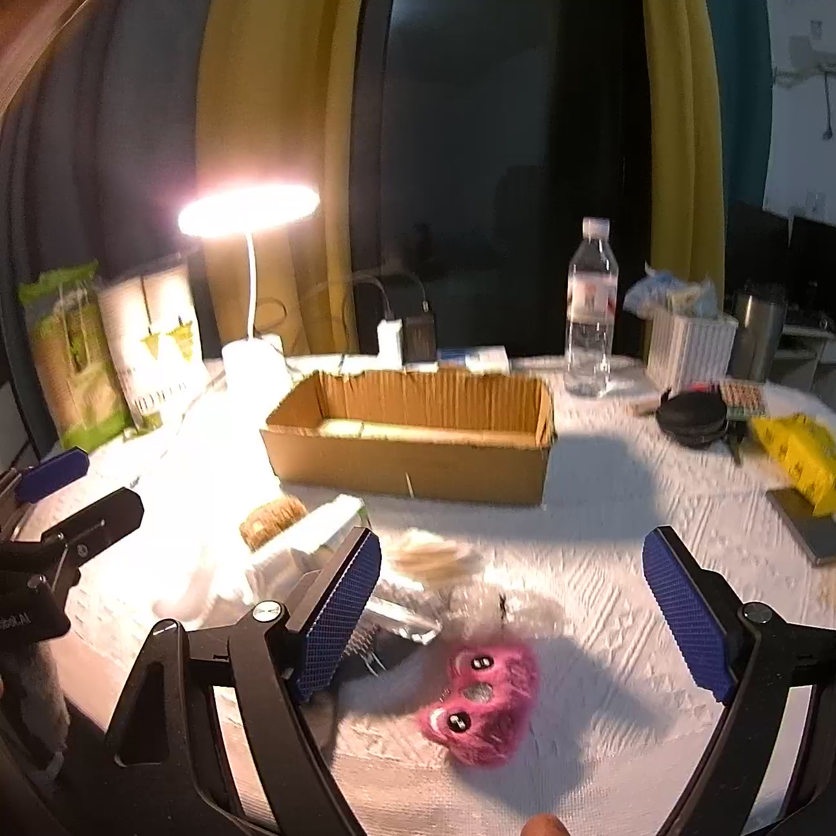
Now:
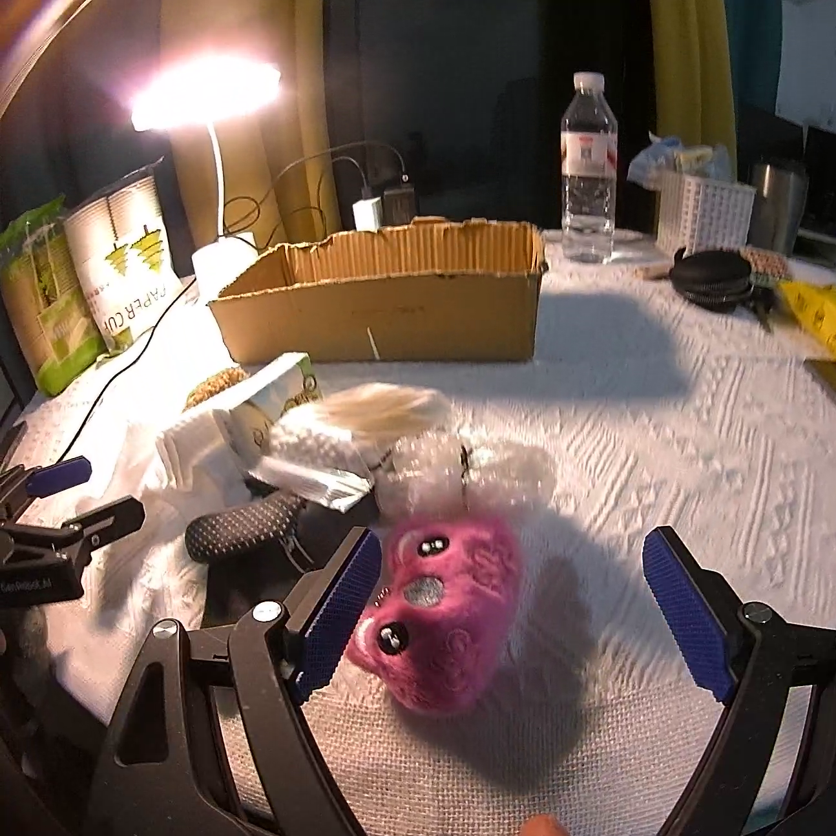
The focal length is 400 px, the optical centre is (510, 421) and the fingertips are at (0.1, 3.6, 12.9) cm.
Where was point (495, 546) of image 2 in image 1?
[523, 662]
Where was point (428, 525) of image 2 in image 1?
[476, 648]
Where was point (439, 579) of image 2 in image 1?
[489, 685]
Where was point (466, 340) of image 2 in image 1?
[489, 490]
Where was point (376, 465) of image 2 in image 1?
[439, 608]
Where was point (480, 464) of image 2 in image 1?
[514, 610]
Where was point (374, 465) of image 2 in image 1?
[438, 608]
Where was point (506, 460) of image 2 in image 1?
[532, 608]
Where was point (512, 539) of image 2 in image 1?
[534, 657]
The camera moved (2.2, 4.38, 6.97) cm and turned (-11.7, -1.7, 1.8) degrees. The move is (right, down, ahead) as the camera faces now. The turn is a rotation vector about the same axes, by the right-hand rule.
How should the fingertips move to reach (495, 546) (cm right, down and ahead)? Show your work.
Same point in image 1: (523, 662)
Lens distortion: too large to triangulate
Estimated depth ≈ 13.5 cm
Right of the camera ≈ -0.5 cm
Down from the camera ≈ 4.4 cm
From the fingertips = (right, down, depth) - fingertips = (-0.5, 4.4, 13.5) - (0.1, 3.6, 12.9) = (-0.6, 0.8, 0.6) cm
Between the fingers? yes
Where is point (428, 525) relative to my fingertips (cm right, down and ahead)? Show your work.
Same point in image 1: (476, 648)
Lens distortion: large, but it has little effect on this depth
With the camera's turn undone = (476, 648) rotated by (11.7, 1.7, -1.8) degrees = (496, 550)
Disparity in x = 496 - 428 = 68 px
Pixels from centre = 496 - 510 = -14 px
Depth = (focal length · move right - pixels from centre · move ahead) / disparity = (400 · 2.2 - (-14) · 6.97) / 68 = (880 - (-97.58)) / 68 = 977.58 / 68 = 14.4 cm
Right of the camera ≈ -3.1 cm
Down from the camera ≈ 3.9 cm
From the fingertips = (right, down, depth) - fingertips = (-3.1, 3.9, 14.4) - (0.1, 3.6, 12.9) = (-3.2, 0.3, 1.5) cm
Between the fingers? maybe
